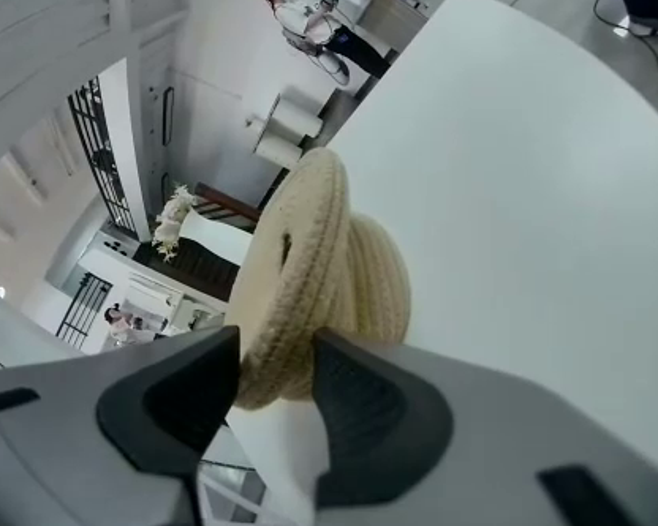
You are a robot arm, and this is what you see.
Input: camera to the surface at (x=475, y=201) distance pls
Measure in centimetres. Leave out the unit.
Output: 15.3
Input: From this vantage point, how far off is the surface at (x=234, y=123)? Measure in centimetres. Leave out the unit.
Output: 314.5
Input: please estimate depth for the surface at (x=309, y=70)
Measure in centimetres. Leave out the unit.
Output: 238.4
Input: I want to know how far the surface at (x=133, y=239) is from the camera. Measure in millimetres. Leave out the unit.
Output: 5483
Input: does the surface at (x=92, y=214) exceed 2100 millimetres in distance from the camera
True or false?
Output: true
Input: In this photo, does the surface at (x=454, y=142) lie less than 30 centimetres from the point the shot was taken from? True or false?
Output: true
